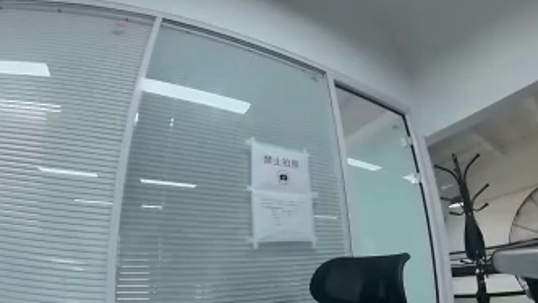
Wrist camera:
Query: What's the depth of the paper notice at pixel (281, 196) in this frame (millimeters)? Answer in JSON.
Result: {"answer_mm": 1092}
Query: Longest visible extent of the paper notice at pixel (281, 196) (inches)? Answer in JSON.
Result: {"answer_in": 17.3}
